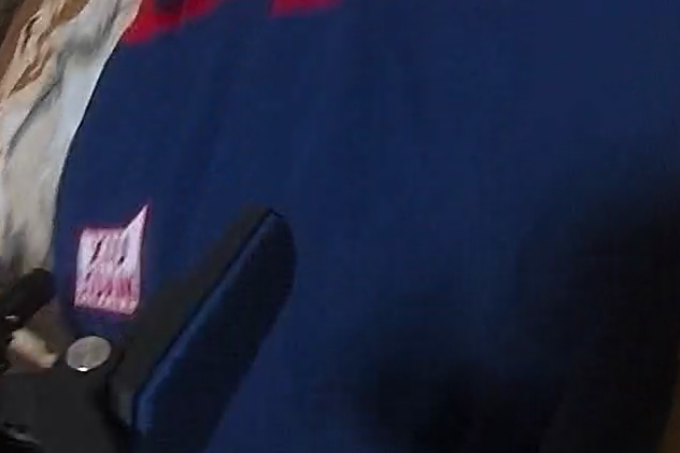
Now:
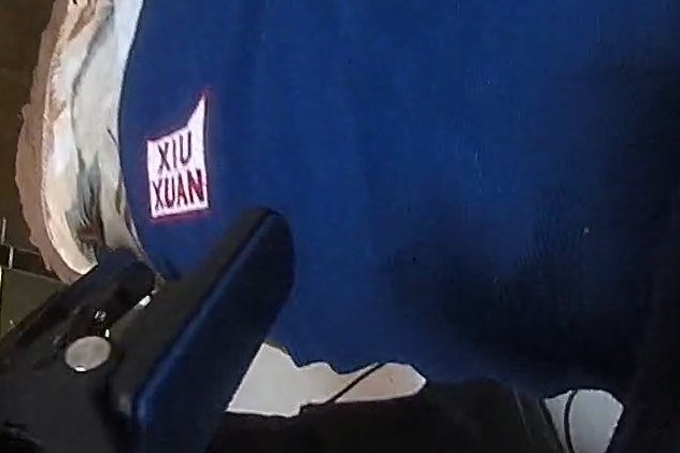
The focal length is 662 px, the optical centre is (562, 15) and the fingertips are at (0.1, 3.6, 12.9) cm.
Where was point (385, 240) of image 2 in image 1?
[305, 385]
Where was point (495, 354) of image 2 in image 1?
out of view
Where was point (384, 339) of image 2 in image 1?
out of view
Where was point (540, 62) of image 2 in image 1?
[460, 269]
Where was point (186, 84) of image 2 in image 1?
[129, 189]
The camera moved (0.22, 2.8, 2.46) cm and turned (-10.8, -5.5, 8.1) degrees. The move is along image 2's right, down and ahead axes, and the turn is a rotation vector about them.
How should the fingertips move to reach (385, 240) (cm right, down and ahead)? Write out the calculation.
In image 1: (305, 385)
Lens distortion: too large to triangulate
Depth by eye ≈ 17.8 cm
Right of the camera ≈ -5.1 cm
Down from the camera ≈ 6.5 cm
Offset = (right, down, depth) - fingertips = (-5.1, 6.5, 17.8) - (0.1, 3.6, 12.9) = (-5.2, 2.9, 4.9) cm
Between the fingers? no
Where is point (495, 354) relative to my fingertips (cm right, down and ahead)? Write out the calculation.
In image 1: out of view, so can't triangulate
Depth by eye ≈ 15.9 cm
Right of the camera ≈ -1.8 cm
Down from the camera ≈ 9.0 cm
Offset = (right, down, depth) - fingertips = (-1.8, 9.0, 15.9) - (0.1, 3.6, 12.9) = (-1.9, 5.4, 3.0) cm
Between the fingers? no
